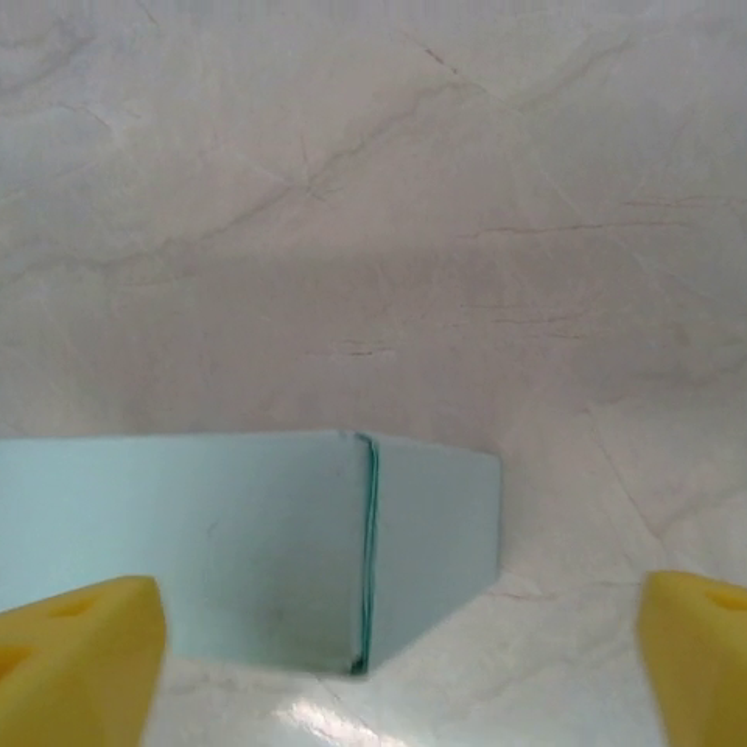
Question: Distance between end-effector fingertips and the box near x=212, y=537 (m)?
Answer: about 0.041 meters

